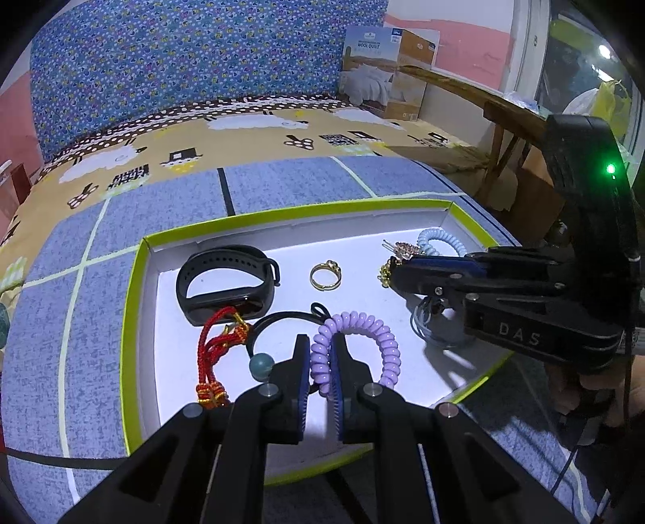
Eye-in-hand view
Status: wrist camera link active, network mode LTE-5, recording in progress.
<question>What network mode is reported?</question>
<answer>LTE-5</answer>
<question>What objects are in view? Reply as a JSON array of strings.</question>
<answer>["tray", "black fitness band", "gold ring", "purple coil hair tie", "light blue coil hair tie", "black hair tie", "teal bead", "red braided cord", "black gripper", "cardboard box", "wooden chair", "hand"]</answer>
<question>Which sits in front relative to the camera, the spot at (206, 151) or the teal bead at pixel (262, 364)?</question>
<answer>teal bead at pixel (262, 364)</answer>
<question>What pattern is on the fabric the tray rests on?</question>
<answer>It is blue with pale crossing lines that form a large check pattern.</answer>
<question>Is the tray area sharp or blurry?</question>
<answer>Mostly sharp</answer>
<question>What's farther from the viewpoint: the spot at (391, 413) or the spot at (234, 336)?</question>
<answer>spot at (234, 336)</answer>
